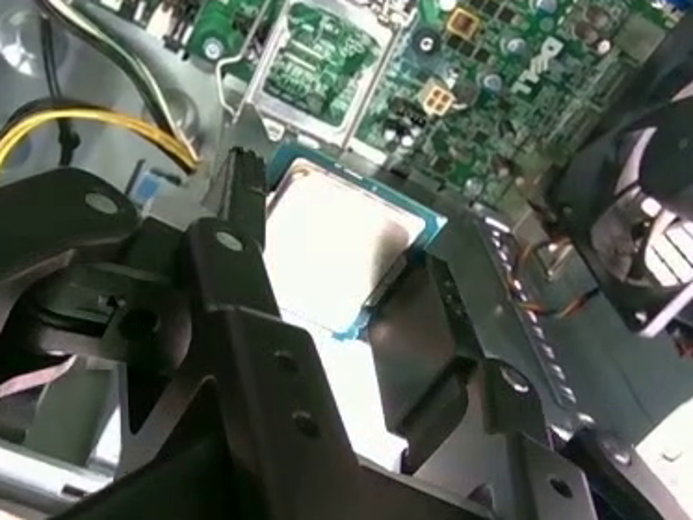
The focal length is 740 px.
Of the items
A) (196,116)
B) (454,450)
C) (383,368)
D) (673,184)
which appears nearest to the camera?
(454,450)

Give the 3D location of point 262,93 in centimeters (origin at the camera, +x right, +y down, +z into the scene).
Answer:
(-3.6, -7.0, 31.2)

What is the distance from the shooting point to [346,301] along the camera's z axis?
0.533 ft

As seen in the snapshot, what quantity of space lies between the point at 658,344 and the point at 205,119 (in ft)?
0.669

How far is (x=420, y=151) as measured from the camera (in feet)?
1.099

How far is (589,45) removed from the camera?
0.315 metres

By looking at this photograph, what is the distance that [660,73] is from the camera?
269 mm

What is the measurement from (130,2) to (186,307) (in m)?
0.208

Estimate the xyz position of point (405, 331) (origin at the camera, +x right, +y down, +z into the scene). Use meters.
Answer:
(0.012, 0.014, 0.150)

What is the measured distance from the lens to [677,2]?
0.306 m

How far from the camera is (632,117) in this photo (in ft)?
0.901

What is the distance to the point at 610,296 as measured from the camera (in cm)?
23.4

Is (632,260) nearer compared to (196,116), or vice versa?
(632,260)

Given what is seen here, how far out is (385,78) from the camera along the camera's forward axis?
317mm

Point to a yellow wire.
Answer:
[88, 117]

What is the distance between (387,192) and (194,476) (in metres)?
0.088

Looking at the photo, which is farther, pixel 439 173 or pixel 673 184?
pixel 439 173

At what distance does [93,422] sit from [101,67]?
0.514ft
